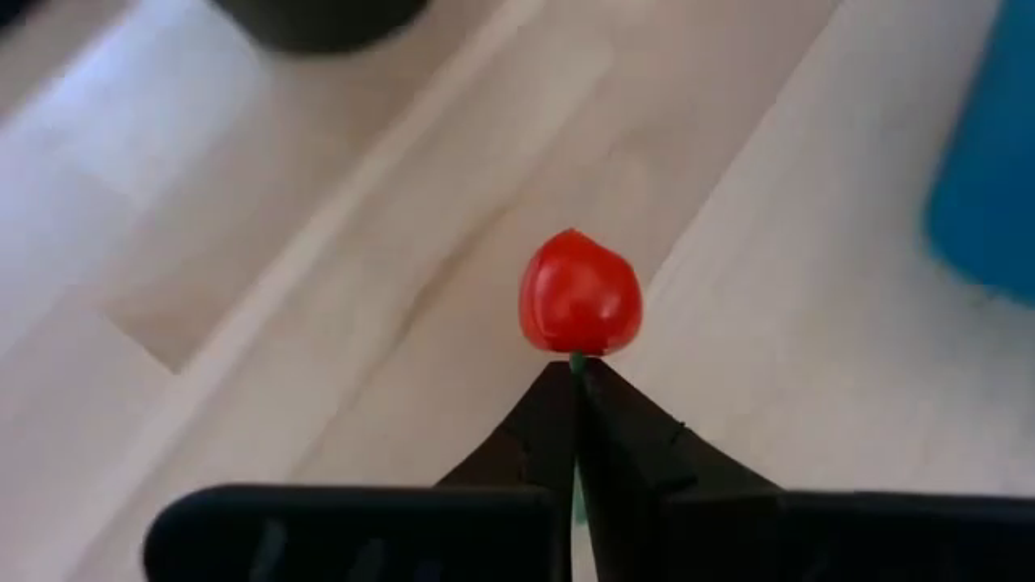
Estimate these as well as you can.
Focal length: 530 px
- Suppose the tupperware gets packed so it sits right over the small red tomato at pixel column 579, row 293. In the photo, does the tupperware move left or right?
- left
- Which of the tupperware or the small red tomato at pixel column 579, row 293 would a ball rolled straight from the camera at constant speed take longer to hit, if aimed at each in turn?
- the tupperware
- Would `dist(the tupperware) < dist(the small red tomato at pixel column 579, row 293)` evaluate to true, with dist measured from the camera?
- no
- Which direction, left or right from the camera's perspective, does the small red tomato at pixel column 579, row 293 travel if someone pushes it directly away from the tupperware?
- left
